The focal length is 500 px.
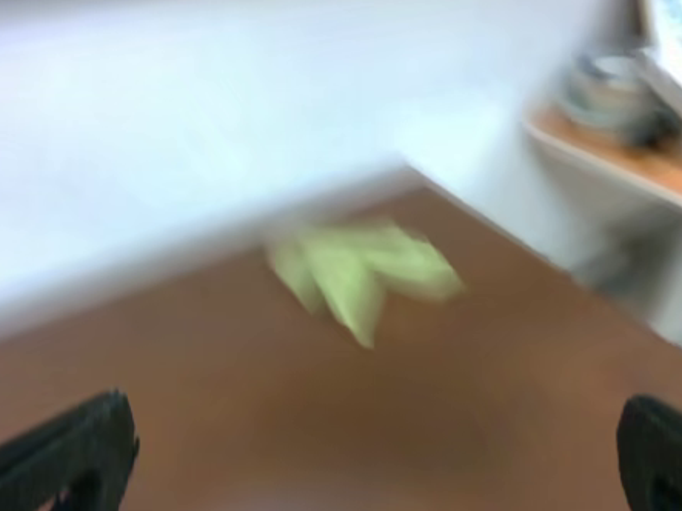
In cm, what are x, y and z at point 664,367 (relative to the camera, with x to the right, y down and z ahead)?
(36.6, 12.7, 54.3)

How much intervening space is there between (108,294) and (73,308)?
0.163 ft

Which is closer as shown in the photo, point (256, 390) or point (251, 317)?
point (256, 390)

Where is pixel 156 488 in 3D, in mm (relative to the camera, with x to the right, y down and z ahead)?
(-181, 230, 504)

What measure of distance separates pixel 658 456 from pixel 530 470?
0.446 m

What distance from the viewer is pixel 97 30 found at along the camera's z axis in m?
0.655

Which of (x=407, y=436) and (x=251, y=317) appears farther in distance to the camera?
(x=251, y=317)

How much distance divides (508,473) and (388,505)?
119 mm

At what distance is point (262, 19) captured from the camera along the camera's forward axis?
2.400ft

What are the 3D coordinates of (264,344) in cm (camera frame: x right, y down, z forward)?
(-9.7, 11.2, 64.4)

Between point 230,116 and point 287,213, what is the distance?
7.74 inches

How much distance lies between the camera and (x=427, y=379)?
22.43 inches

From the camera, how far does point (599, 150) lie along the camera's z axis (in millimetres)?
941

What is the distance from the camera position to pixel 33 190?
2.326 feet

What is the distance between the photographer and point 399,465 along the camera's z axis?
1.614 feet

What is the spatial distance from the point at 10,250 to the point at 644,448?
2.724 ft

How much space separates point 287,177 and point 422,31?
34.6cm

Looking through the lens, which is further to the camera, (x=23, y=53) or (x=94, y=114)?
(x=94, y=114)

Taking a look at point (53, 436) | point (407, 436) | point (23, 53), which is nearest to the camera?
point (53, 436)

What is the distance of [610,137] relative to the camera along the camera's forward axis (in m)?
0.976

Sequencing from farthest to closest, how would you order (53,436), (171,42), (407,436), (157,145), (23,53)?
1. (157,145)
2. (171,42)
3. (23,53)
4. (407,436)
5. (53,436)

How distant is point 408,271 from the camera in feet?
2.310

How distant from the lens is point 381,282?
71.4cm
